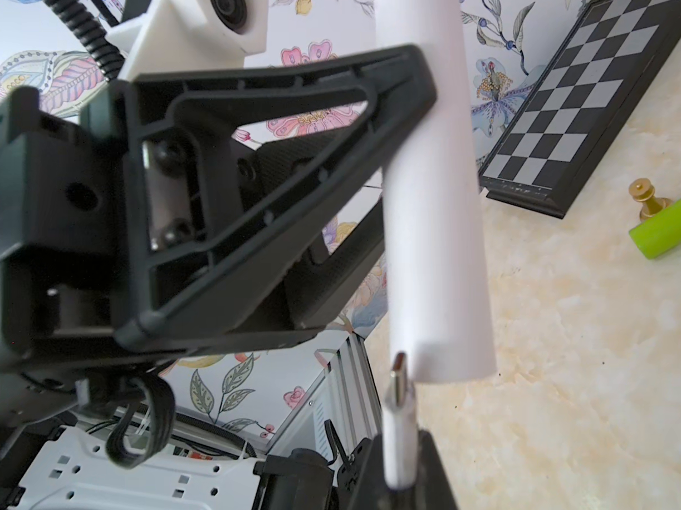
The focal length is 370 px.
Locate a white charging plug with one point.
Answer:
(400, 422)

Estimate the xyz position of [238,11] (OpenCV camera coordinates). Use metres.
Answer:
(-0.037, -0.087, 0.149)

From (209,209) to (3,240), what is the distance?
37 mm

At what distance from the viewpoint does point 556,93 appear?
0.465m

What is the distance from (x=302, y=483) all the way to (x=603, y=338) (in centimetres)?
30.5

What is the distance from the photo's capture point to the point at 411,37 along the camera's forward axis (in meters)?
0.085

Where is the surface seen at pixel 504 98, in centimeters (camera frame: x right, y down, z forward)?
(27.6, -24.5, 58.3)

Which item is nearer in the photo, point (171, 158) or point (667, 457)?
point (171, 158)

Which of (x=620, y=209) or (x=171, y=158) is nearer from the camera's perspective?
(x=171, y=158)

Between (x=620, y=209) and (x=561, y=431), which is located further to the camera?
(x=620, y=209)

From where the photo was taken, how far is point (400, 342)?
7.7cm

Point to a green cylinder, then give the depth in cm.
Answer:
[672,224], 26.6 cm

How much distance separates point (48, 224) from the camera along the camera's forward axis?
8.7 cm

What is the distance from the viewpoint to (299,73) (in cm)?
8.9

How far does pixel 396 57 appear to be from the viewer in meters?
0.080

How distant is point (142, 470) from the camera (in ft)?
1.203

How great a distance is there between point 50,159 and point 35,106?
0.013 metres

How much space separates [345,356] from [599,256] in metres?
0.455

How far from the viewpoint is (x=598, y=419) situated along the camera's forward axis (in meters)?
0.274
